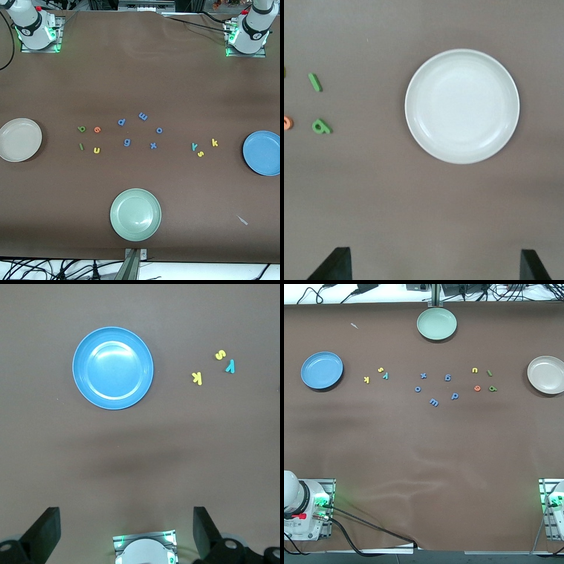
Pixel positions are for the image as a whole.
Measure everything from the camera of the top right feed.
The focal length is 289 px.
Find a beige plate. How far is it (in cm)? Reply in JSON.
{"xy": [461, 105], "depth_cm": 51.4}
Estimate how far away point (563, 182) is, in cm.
54.8
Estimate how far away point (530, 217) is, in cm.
57.1
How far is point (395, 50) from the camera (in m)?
0.492
